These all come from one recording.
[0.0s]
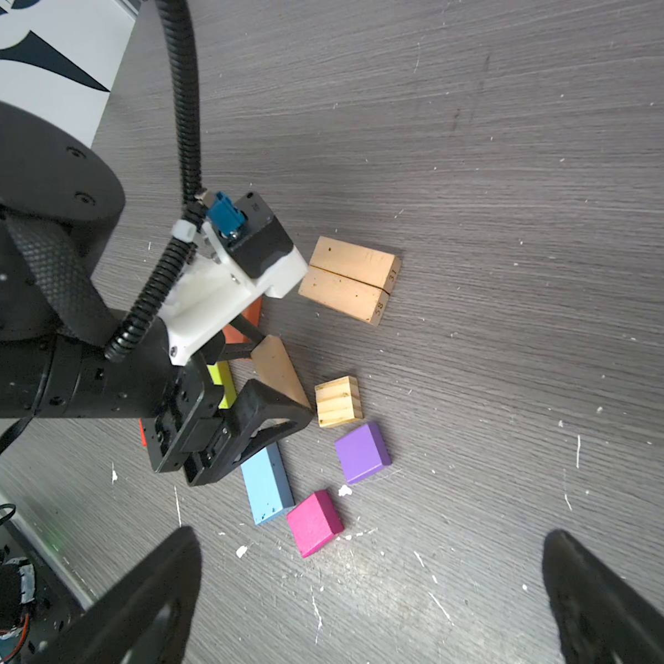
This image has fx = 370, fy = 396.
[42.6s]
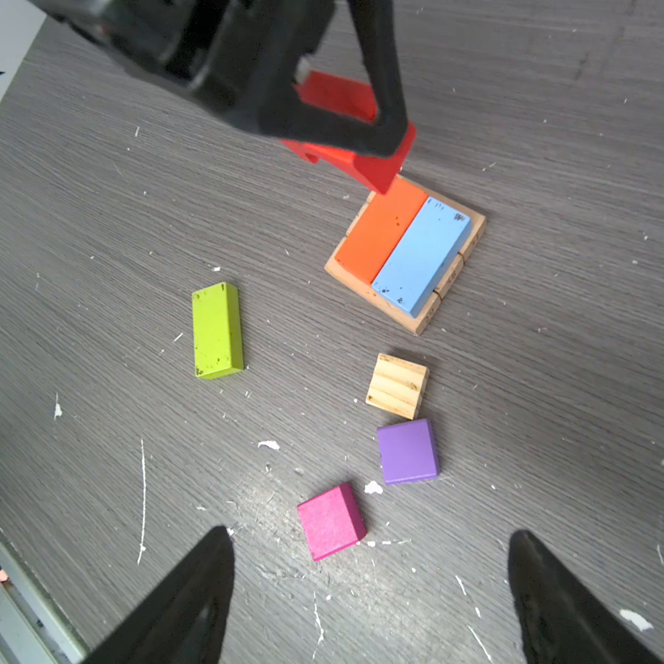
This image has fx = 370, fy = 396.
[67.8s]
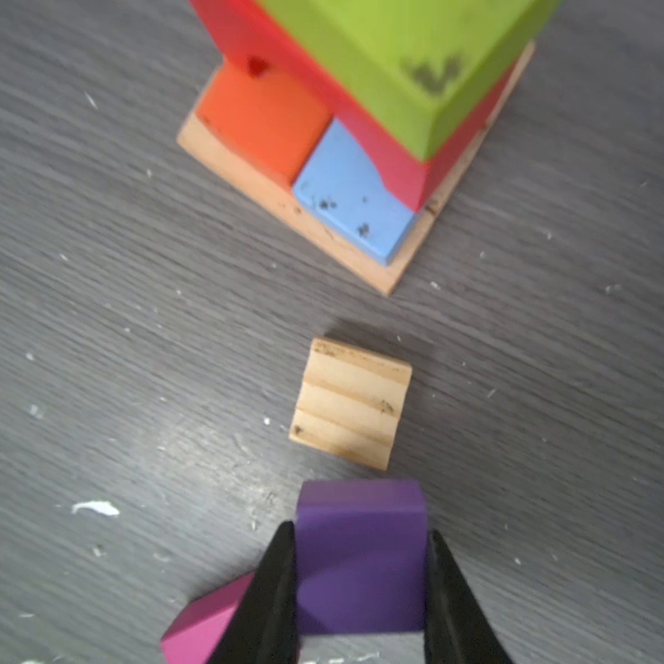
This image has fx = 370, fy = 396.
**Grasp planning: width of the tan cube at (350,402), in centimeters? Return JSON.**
{"value_cm": 2.9}

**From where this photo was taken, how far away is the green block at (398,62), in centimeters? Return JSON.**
{"value_cm": 4.6}

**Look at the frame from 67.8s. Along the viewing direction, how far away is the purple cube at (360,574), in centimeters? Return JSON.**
{"value_cm": 8.5}

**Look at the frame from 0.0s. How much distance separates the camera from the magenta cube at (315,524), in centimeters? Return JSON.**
{"value_cm": 25.4}

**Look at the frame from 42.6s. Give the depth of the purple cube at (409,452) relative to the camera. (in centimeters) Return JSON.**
{"value_cm": 20.3}

